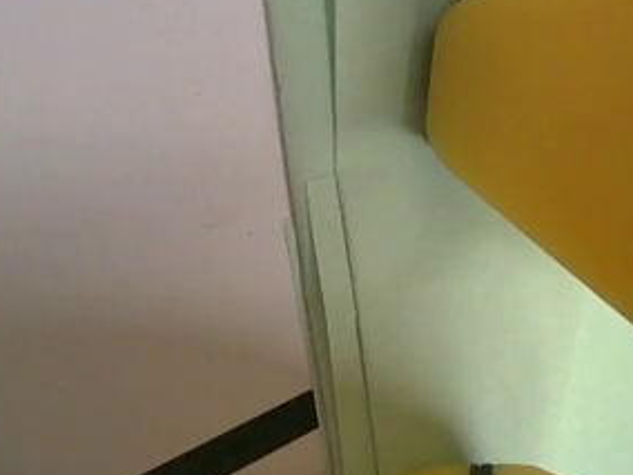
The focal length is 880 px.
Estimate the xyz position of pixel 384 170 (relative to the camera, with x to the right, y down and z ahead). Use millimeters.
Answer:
(7, -7, 87)

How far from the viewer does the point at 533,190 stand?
0.071 meters

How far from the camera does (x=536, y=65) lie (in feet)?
0.228

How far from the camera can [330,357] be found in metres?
0.087

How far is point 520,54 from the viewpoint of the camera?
0.071 metres

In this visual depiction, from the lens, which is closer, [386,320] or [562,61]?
[562,61]

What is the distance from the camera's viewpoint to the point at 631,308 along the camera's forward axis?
6.2cm

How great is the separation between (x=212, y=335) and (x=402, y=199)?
23 mm

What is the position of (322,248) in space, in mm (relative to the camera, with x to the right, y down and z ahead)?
(1, 1, 85)

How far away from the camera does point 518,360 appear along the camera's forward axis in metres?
0.098

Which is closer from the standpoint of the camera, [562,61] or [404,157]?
[562,61]

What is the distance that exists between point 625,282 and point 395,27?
0.121 ft

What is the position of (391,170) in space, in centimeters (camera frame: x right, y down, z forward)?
(0.8, -0.7, 8.8)

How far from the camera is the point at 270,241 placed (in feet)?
0.271

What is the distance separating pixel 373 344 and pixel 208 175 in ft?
0.079

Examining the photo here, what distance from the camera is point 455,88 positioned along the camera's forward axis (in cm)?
8.0

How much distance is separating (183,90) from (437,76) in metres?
0.023

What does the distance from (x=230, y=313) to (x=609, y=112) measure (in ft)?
0.125

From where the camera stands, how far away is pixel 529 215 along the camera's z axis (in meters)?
0.072

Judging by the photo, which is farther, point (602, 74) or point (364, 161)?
point (364, 161)

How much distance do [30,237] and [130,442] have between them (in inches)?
0.76
